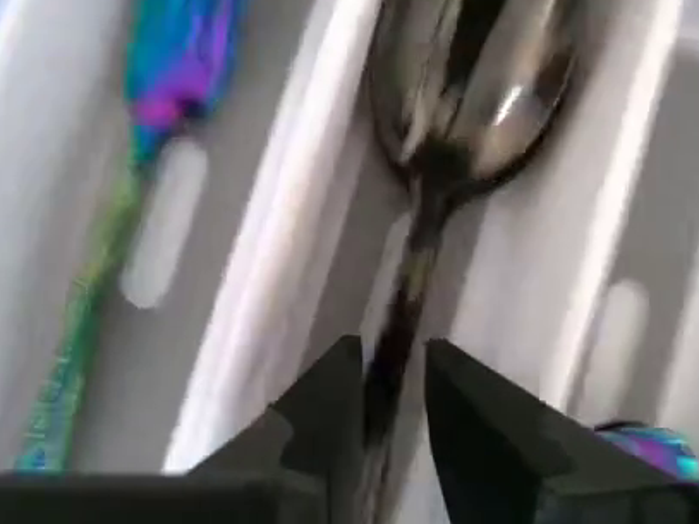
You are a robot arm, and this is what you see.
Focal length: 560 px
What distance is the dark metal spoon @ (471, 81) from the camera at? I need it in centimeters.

11.3 centimeters

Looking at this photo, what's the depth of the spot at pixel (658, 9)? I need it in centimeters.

11.0 centimeters

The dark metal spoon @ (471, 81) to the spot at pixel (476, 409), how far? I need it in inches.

2.7 inches

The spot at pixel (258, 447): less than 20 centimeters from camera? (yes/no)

yes

